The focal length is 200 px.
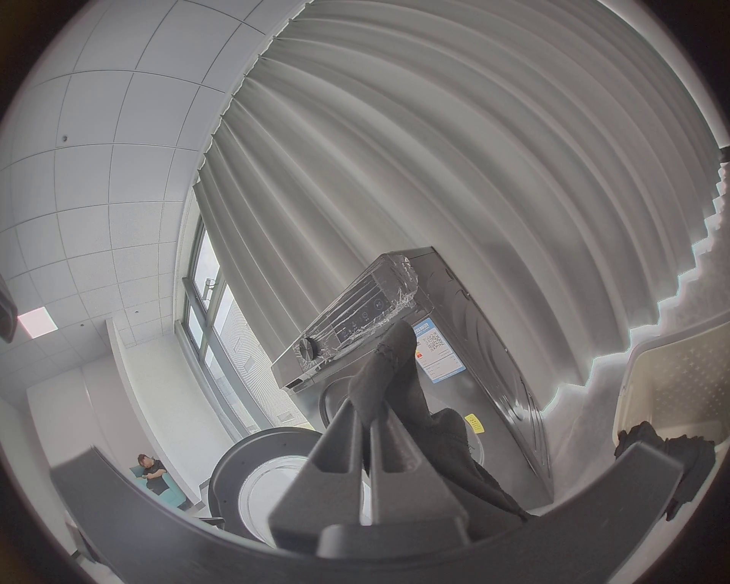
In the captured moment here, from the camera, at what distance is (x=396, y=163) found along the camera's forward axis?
0.714m

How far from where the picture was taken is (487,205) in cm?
55.4

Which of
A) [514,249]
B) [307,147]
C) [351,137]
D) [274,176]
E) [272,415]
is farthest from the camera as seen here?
[272,415]

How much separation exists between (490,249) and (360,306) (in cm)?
55.1

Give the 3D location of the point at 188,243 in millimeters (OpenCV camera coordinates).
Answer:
(-2333, -637, 2030)

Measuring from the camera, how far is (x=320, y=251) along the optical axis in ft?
3.044

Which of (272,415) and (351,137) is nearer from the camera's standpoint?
(351,137)

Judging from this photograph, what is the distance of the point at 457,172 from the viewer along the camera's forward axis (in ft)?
1.872

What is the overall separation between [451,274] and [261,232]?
1.082 meters

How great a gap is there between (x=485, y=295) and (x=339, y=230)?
2.319ft

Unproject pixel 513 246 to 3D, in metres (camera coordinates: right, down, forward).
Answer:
(0.475, -0.147, 0.533)

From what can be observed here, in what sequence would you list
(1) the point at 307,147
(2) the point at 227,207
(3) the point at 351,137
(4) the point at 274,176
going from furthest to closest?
(2) the point at 227,207
(4) the point at 274,176
(1) the point at 307,147
(3) the point at 351,137

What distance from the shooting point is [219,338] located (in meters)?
2.331

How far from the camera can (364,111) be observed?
0.650 m

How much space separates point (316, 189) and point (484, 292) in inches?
33.48

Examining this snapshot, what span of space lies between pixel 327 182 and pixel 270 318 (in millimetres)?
847

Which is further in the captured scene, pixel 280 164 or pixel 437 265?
pixel 280 164

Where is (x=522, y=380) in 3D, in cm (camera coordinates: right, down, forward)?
(58.0, 32.4, 56.9)

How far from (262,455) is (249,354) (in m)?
1.971

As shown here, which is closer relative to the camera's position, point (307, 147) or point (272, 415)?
point (307, 147)

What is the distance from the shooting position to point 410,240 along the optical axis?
2.493ft

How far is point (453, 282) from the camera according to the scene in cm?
56.2

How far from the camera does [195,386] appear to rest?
8.768 ft
